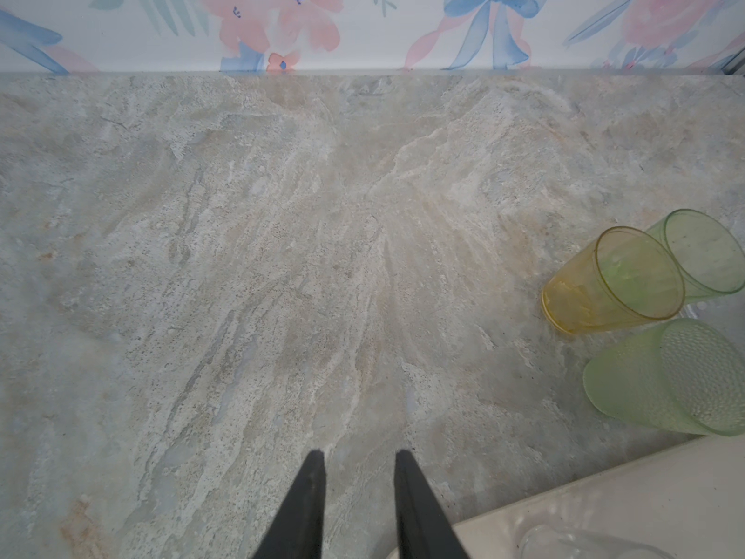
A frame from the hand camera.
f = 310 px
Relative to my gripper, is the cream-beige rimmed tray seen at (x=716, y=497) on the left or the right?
Right, I think.

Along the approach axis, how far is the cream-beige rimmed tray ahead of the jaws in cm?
Roughly 9.6 centimetres ahead of the tips.

